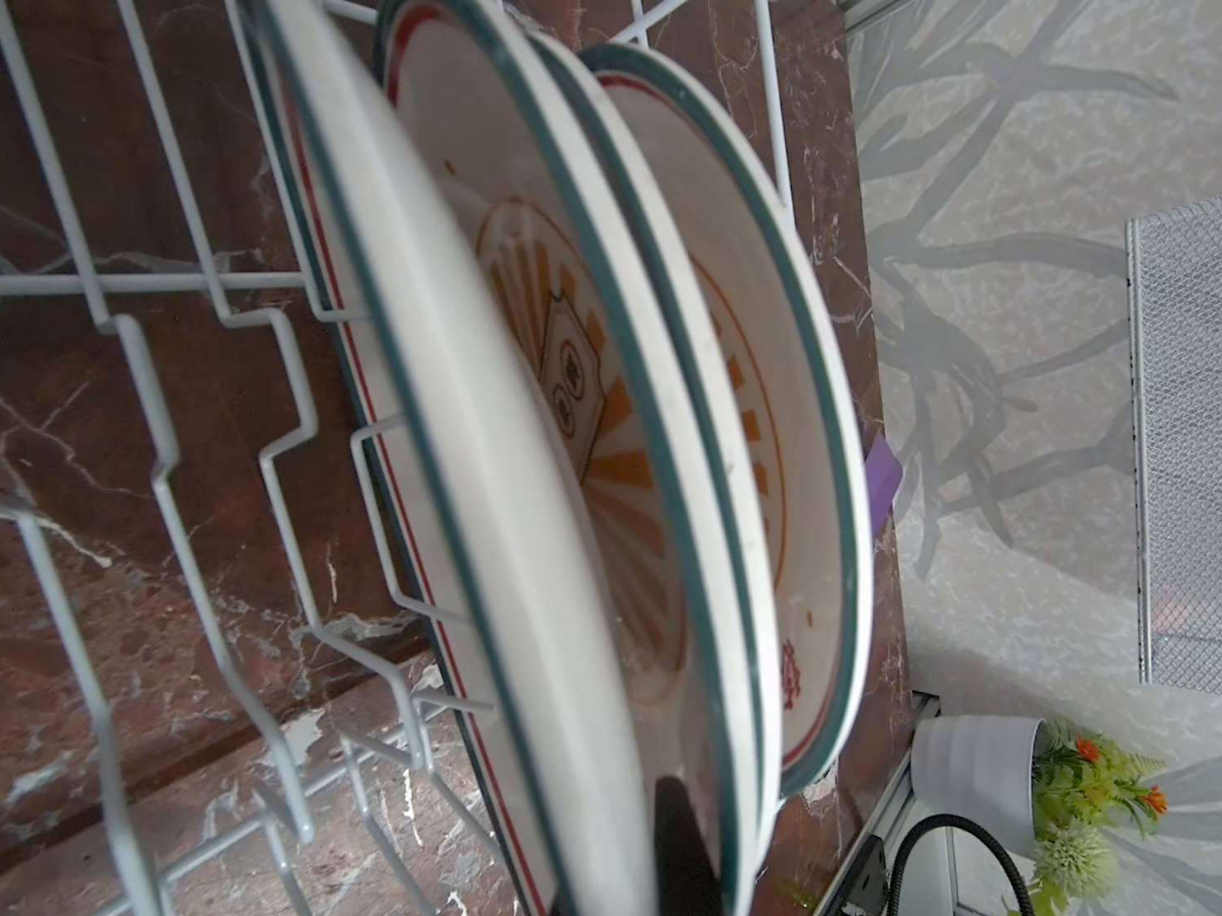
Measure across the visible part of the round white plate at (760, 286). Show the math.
Actual span ~ 12.3 cm
Opposite edges: (671, 62), (852, 722)
Span in pixels = sqrt((852 - 671)**2 + (722 - 62)**2) = 684 px
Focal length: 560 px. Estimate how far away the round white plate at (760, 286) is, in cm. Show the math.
Distance from the camera = focal length * actual span / span in pixels = 560 * 12.3 / 684 = 10.1 cm
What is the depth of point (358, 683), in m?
0.208
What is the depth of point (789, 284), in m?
0.098
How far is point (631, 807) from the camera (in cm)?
6.4
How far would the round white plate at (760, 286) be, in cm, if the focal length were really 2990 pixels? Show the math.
Distance from the camera = focal length * actual span / span in pixels = 2990 * 12.3 / 684 = 53.8 cm
